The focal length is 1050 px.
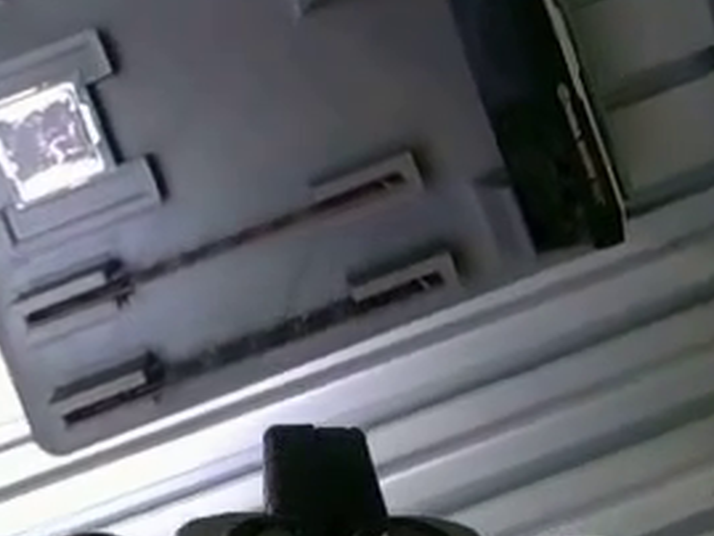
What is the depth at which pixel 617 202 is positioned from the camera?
31.1cm

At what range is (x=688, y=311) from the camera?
40.0 cm

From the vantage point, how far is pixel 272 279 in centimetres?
37.4

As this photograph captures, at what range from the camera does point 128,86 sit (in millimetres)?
358

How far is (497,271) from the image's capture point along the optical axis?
384 millimetres

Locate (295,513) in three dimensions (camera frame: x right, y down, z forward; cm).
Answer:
(-0.8, 3.1, 13.6)

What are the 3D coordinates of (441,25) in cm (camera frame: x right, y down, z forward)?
(3.0, -8.5, 36.6)

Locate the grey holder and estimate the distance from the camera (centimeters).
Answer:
[242, 22], 35.9 centimeters

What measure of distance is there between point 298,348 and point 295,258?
33 millimetres

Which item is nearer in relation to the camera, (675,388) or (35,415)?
(35,415)

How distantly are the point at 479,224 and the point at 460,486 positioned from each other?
3.82 inches

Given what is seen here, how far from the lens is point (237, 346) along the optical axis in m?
0.38

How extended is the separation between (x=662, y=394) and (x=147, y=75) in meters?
0.22

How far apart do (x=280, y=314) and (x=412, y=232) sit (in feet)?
0.18

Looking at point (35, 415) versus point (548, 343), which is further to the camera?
point (548, 343)

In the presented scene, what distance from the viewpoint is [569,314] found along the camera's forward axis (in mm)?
395

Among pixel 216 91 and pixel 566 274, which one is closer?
pixel 216 91

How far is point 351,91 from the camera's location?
1.202 ft
